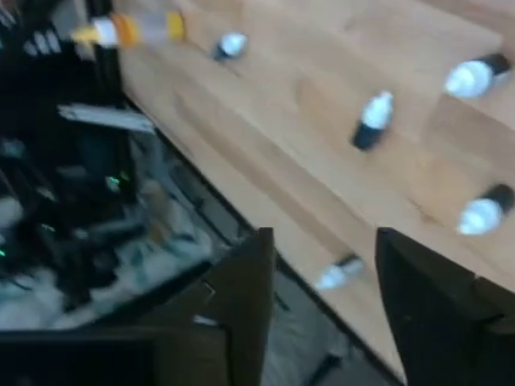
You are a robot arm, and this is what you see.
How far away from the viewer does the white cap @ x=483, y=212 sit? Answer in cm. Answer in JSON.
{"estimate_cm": 22.1}
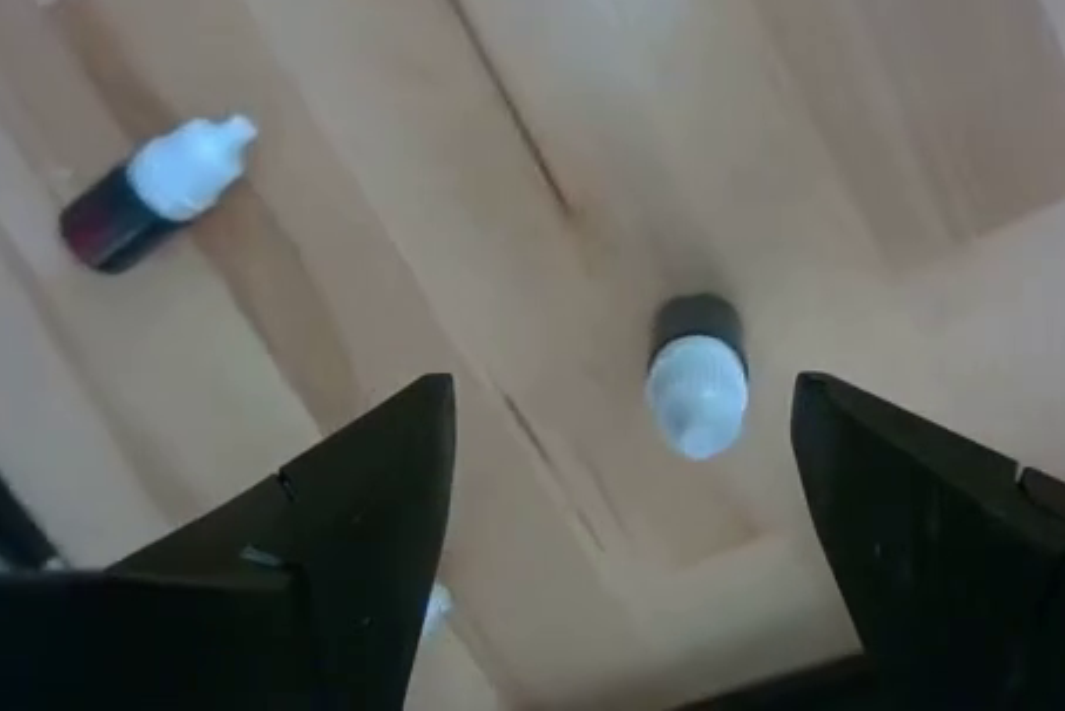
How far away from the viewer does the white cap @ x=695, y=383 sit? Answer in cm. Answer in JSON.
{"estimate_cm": 13.7}
